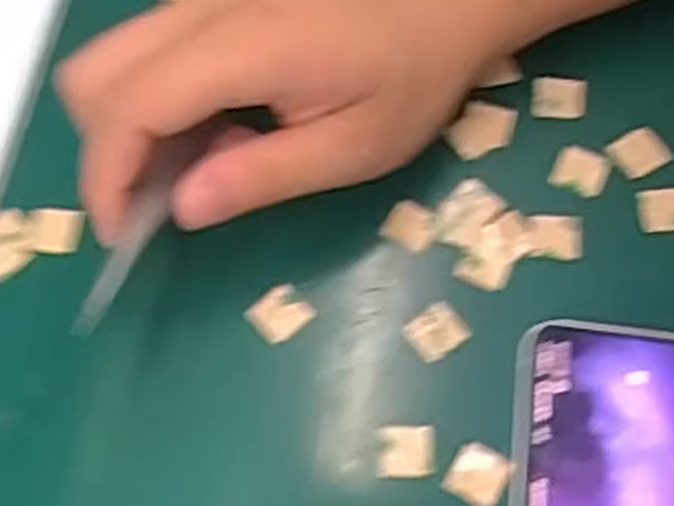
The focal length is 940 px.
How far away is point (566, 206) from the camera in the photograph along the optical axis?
1.078 ft

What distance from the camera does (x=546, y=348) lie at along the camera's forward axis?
0.302 m

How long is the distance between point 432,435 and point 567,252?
79mm

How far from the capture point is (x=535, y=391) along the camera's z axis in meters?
0.298

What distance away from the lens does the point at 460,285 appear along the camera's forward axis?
0.317 m

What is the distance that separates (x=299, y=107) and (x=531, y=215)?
0.096m

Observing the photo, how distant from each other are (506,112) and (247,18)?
0.118 meters

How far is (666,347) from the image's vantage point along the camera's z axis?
30.3 cm

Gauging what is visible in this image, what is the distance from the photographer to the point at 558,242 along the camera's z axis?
323mm

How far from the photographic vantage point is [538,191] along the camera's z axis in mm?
331

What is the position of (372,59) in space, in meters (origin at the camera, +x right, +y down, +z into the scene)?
(0.010, -0.056, 0.276)

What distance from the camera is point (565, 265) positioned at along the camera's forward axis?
12.61 inches

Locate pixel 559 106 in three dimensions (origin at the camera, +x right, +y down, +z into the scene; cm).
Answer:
(8.0, -5.3, 34.3)

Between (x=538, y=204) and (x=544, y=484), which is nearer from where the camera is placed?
(x=544, y=484)

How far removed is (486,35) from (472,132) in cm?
4.6

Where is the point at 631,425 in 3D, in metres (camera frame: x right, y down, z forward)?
(0.090, 0.053, 0.292)

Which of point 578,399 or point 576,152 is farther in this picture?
point 576,152

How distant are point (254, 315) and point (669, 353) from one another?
134 millimetres

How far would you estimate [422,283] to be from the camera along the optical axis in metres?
0.317

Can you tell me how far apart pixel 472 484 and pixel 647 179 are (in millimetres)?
125

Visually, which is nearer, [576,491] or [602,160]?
[576,491]
